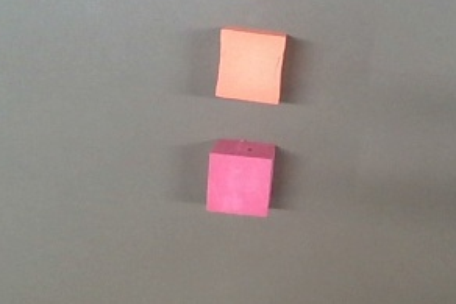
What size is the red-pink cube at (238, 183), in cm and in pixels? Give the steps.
Real span ≈ 7.2 cm
Endpoints: (236, 213), (243, 142)
Apparent span = √((243 − 236)² + (213 − 142)²) = 71 px
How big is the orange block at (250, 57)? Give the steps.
Real span ≈ 6.5 cm
Endpoints: (246, 100), (254, 30)
Apparent span = √((254 − 246)² + (100 − 30)²) = 70 px
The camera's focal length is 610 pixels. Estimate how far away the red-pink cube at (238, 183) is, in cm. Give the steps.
Distance from the camera = focal length × real span ÷ apparent span = 610 × 7.2 ÷ 71 = 61.9 cm
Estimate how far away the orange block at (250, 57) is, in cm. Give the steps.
Distance from the camera = focal length × real span ÷ apparent span = 610 × 6.5 ÷ 70 = 56.6 cm
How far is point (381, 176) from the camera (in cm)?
64.3
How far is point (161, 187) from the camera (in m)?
0.646
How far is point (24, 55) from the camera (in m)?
0.614
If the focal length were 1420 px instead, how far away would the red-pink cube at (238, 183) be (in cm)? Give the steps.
Distance from the camera = focal length × real span ÷ apparent span = 1420 × 7.2 ÷ 71 = 144.0 cm
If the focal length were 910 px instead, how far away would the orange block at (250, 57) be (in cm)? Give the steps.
Distance from the camera = focal length × real span ÷ apparent span = 910 × 6.5 ÷ 70 = 84.5 cm
